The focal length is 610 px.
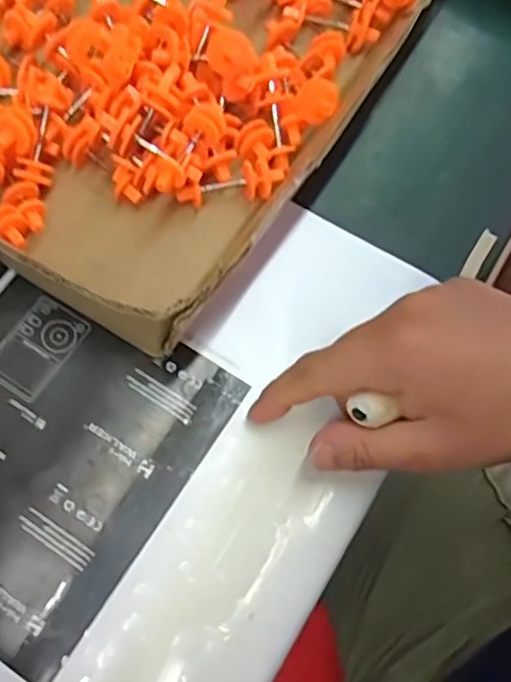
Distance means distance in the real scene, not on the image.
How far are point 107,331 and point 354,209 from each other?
0.538 ft

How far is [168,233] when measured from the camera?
351mm

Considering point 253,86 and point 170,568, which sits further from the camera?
point 253,86

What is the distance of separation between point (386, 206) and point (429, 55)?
129 mm

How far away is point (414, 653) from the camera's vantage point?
0.407 m

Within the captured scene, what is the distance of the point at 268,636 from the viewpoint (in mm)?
279

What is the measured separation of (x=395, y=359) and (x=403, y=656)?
248 millimetres

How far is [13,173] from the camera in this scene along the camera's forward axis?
13.17 inches

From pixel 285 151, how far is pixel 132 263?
0.372ft

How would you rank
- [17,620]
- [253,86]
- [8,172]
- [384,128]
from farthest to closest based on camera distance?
[384,128], [253,86], [8,172], [17,620]

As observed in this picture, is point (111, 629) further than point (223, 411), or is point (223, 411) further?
point (223, 411)

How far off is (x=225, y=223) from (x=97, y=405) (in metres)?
0.131

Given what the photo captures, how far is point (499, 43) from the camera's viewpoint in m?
0.468

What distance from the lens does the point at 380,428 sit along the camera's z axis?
0.945 feet

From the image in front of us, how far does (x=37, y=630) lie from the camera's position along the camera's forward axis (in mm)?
258

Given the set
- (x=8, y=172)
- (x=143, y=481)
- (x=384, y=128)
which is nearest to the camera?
(x=143, y=481)

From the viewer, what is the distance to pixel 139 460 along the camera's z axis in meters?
0.301

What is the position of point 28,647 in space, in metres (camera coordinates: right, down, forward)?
(-0.105, 0.142, 0.255)

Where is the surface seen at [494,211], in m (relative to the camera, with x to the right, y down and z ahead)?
(0.138, -0.074, 0.405)

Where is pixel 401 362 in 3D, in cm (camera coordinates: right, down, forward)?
(6.0, 1.1, 27.4)

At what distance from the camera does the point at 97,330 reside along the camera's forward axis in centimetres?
32.7

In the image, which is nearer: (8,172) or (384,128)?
(8,172)

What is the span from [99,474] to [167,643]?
0.088 meters
